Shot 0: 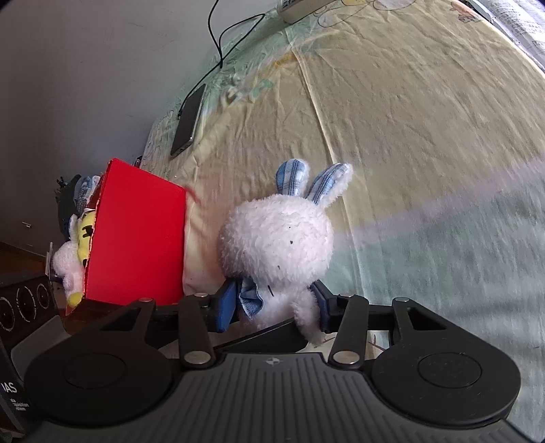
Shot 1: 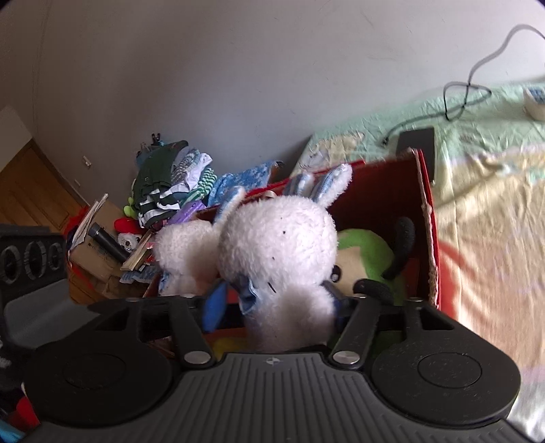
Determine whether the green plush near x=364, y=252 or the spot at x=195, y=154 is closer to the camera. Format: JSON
{"estimate": "green plush near x=364, y=252"}
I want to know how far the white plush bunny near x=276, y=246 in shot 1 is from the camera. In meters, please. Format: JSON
{"estimate_m": 0.120}
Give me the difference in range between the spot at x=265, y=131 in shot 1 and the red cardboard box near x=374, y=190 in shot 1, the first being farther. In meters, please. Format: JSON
{"estimate_m": 0.512}
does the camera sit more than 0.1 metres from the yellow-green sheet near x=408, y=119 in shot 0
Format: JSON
{"estimate": true}
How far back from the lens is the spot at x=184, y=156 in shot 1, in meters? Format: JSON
{"estimate_m": 0.735}
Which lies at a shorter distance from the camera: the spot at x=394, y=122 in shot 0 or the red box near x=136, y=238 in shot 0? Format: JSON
{"estimate": "spot at x=394, y=122 in shot 0"}
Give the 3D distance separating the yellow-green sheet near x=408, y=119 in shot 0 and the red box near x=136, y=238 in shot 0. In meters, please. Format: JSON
{"estimate_m": 0.314}
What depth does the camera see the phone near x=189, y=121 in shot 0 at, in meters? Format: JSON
{"estimate_m": 0.449}
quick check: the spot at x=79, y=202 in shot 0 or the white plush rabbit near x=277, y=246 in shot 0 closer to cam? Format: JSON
{"estimate": "white plush rabbit near x=277, y=246 in shot 0"}
